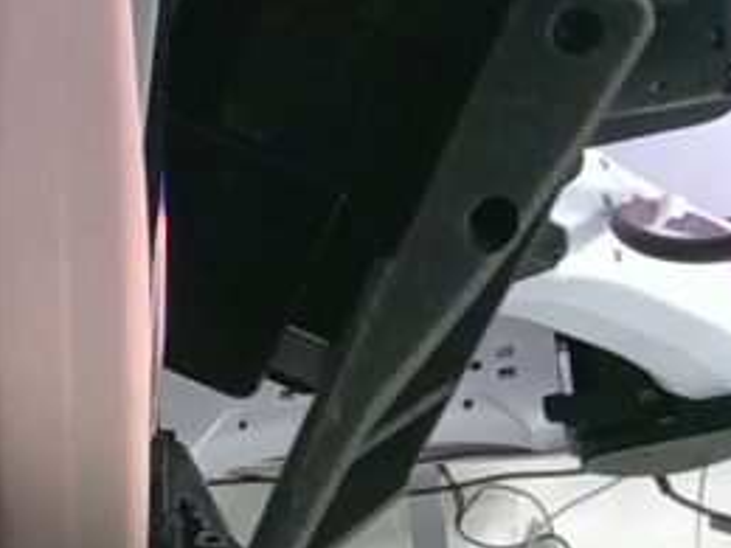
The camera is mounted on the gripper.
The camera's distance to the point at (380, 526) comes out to 1.167 m.
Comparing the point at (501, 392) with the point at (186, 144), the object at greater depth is the point at (501, 392).
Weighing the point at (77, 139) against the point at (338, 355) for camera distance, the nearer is the point at (77, 139).
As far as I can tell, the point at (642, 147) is 0.901 m from the camera.
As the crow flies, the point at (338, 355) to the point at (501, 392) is 0.405 m.
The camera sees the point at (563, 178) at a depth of 0.199 m.
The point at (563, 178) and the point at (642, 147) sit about 0.724 m from each other.
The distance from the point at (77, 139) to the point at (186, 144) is 0.137 m.
